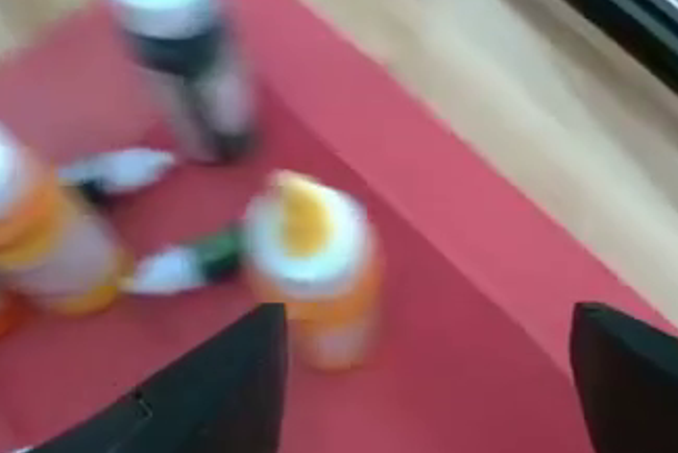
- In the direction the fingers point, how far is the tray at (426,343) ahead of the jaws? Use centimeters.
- Close to 13.0 cm.
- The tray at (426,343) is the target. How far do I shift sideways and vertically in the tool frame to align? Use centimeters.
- You'd move 0.6 cm to the right and 7.6 cm down.
